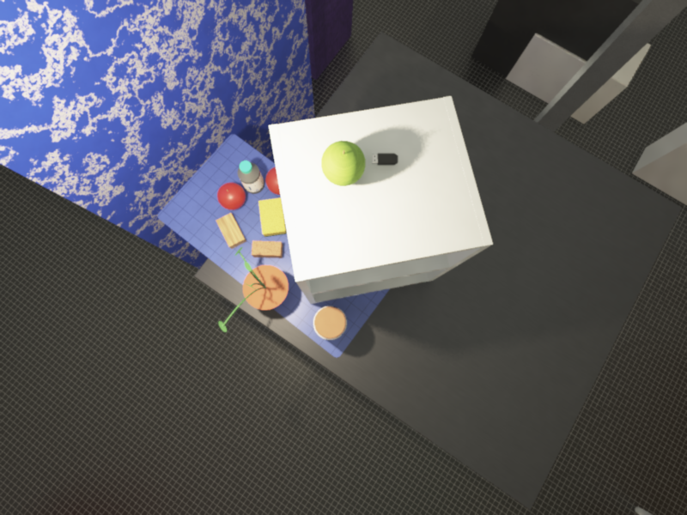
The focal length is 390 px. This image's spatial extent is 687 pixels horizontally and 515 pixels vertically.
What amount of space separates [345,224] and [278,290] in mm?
360

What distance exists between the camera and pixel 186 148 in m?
1.237

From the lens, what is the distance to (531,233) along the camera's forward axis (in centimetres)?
110.9

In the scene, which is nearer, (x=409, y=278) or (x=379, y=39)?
(x=409, y=278)

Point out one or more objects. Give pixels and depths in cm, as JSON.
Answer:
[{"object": "jar", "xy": [330, 323], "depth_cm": 90.0}, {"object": "bottle", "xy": [251, 177], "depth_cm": 102.3}, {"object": "block", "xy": [231, 231], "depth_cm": 106.0}, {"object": "box", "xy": [267, 249], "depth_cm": 104.5}]

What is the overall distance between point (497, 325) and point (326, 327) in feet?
1.582

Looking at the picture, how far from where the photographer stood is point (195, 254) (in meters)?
1.737

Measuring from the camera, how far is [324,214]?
670 millimetres

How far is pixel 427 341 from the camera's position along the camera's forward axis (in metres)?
1.039

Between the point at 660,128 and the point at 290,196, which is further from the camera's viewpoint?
the point at 660,128

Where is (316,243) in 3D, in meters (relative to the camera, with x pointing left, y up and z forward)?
(0.046, 0.024, 0.659)

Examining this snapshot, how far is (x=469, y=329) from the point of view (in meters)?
1.048

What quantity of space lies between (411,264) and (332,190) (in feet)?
0.925

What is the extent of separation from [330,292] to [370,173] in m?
0.439

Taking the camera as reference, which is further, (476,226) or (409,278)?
(409,278)

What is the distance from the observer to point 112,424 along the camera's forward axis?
182.6 cm

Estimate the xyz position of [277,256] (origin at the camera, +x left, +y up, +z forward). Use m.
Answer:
(0.177, 0.003, 1.050)

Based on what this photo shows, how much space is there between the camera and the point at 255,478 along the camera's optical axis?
1.792m
